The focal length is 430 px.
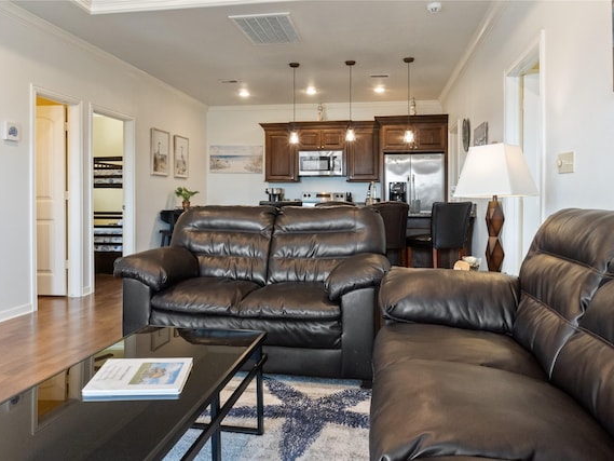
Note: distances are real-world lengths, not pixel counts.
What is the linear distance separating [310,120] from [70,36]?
4239 millimetres

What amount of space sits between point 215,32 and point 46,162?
7.64 feet

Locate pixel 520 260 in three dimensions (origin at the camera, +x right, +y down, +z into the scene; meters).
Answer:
(1.76, 0.25, 3.61)

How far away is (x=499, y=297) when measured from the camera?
184 centimetres

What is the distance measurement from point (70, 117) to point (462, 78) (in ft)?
15.4

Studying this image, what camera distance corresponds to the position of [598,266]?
1358 millimetres

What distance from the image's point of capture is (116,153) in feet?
22.7

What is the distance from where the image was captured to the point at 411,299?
73.3 inches

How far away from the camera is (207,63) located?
18.1 ft

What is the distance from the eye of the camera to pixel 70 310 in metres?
4.16

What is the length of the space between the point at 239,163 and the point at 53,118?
3.68 metres

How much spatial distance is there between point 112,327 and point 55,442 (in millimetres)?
2714

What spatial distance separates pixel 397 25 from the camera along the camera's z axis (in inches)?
170

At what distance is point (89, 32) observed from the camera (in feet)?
14.6

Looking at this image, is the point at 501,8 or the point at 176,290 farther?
the point at 501,8

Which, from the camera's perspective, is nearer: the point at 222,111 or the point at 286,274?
the point at 286,274

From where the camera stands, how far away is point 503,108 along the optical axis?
367 centimetres

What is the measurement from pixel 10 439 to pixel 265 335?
40.4 inches

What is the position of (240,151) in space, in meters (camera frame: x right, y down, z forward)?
(-1.25, -1.47, 8.08)

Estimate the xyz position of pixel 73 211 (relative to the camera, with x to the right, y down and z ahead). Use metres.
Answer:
(-2.55, -0.21, 4.73)

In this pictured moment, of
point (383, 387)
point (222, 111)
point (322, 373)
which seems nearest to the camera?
point (383, 387)

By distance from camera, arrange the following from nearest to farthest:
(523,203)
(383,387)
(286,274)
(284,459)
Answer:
(383,387) → (284,459) → (286,274) → (523,203)

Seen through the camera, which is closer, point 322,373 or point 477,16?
point 322,373
